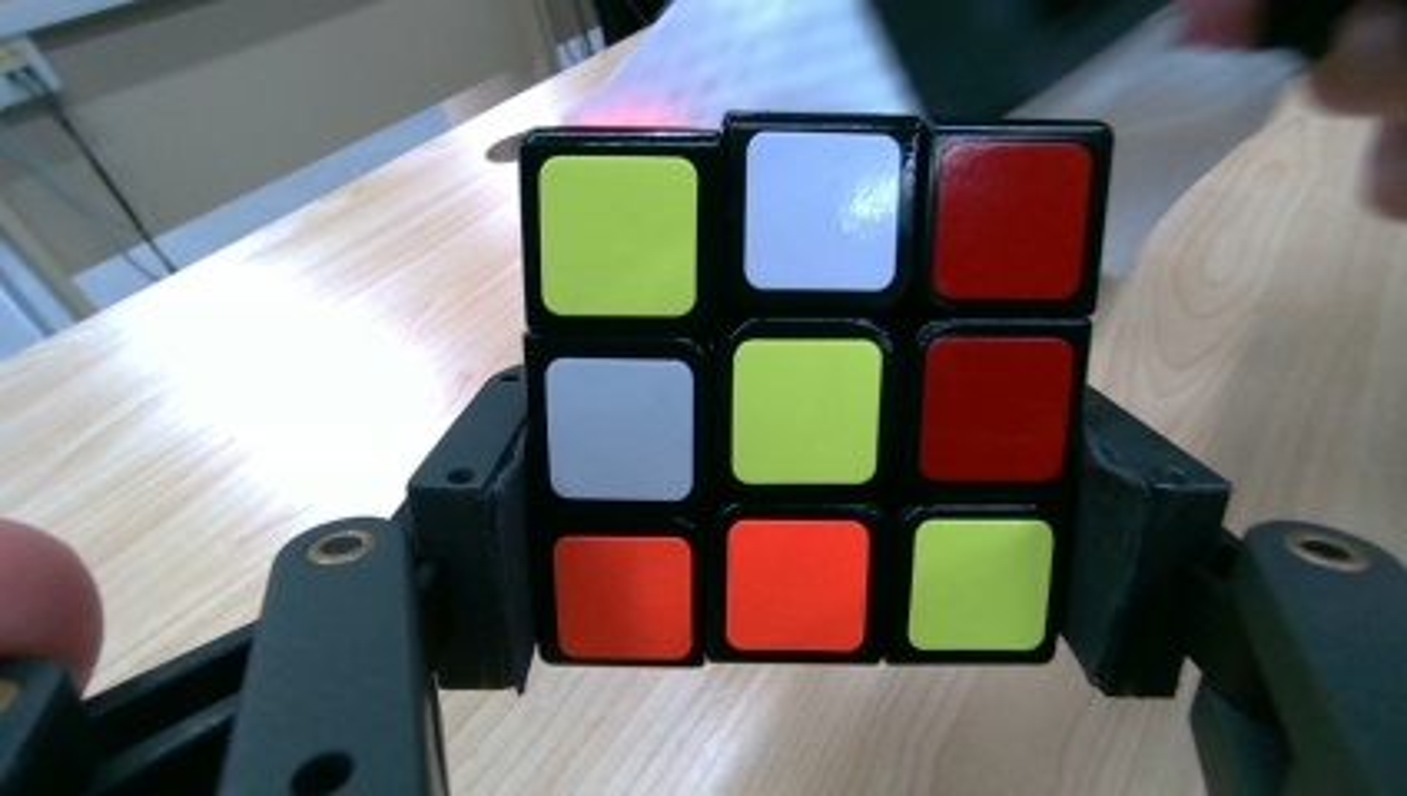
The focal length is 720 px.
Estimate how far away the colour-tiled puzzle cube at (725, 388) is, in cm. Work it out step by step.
Real span ≈ 6.2 cm
Edges: (525, 388), (1080, 388)
Span in pixels = 1080 − 525 = 555 px
Distance from the camera = focal length × real span ÷ span in pixels = 720 × 6.2 ÷ 555 = 8.0 cm
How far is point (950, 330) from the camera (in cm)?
7.8
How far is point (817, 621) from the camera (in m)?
0.08
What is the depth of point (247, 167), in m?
1.40
